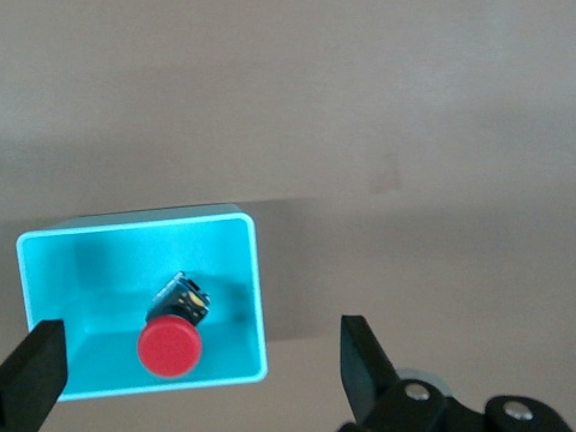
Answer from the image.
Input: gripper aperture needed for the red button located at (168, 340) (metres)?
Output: 0.037 m.
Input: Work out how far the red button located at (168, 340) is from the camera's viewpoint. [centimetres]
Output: 27.8 cm.
